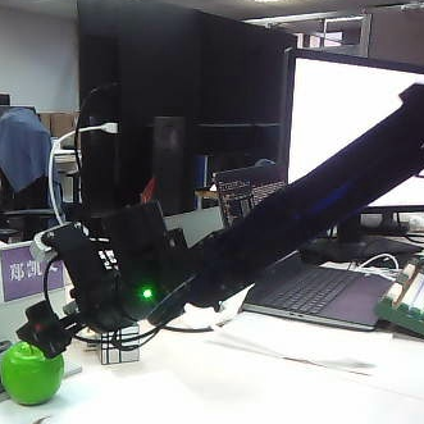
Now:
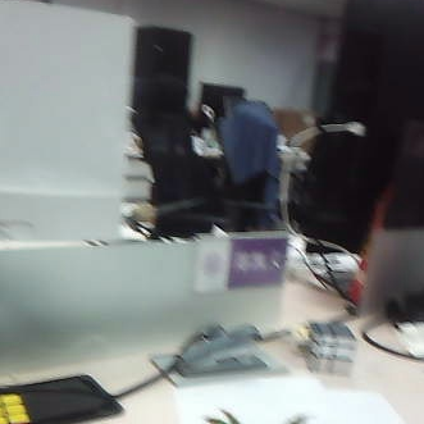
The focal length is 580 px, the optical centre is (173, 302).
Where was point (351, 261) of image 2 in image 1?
hidden
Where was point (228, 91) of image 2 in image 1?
out of view
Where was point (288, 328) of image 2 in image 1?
hidden
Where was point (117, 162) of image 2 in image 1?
out of view
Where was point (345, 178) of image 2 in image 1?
[109, 175]
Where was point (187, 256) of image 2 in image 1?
out of view
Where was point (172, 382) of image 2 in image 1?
out of view
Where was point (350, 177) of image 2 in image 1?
[113, 173]
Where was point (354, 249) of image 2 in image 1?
hidden
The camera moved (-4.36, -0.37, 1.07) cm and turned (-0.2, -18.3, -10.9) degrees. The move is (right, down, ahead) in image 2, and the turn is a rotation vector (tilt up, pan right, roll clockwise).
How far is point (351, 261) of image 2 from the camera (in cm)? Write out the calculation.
Match in image 1: hidden, so can't triangulate
Estimated depth ≈ 133.2 cm
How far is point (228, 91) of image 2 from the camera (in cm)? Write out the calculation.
Match in image 1: out of view, so can't triangulate
Estimated depth ≈ 505.3 cm
